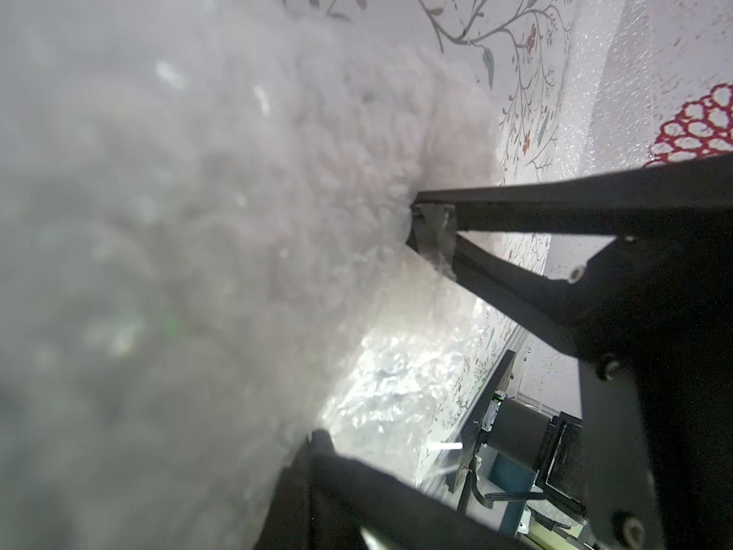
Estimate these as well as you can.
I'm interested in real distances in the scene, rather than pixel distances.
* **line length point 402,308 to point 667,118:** 20.7 inches
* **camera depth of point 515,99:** 8.9 inches
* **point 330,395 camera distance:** 4.4 inches
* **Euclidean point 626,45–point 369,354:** 21.2 inches
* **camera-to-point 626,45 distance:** 17.1 inches
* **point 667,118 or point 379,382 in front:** Point 379,382
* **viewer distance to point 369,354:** 5.0 inches
